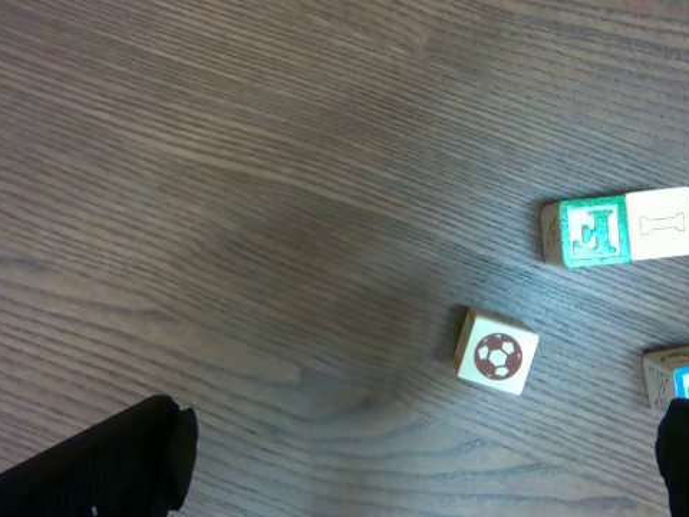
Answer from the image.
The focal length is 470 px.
The real width of the ball-marked cube located at (495,351) is roughly 3 cm.
From where the picture was taken, the green-faced cube located at (584,223) is about 21 cm away.
